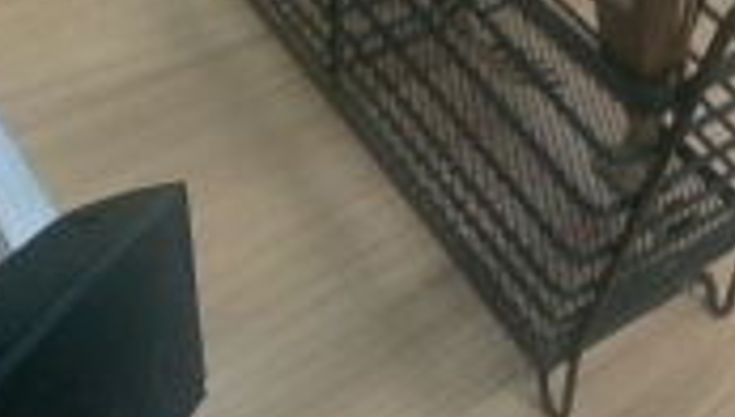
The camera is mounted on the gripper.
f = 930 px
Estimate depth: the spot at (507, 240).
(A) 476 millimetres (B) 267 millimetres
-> (B) 267 millimetres
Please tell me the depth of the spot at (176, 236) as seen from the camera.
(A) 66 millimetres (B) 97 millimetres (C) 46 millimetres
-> (B) 97 millimetres
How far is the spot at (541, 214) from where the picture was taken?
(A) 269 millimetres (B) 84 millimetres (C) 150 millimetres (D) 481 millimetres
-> (A) 269 millimetres
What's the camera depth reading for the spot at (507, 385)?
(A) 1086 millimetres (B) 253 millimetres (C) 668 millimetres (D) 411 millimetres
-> (B) 253 millimetres
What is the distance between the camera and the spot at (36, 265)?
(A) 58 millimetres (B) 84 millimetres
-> (B) 84 millimetres
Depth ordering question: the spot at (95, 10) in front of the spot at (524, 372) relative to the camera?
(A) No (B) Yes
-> (A) No
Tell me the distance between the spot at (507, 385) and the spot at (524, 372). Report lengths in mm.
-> 6 millimetres
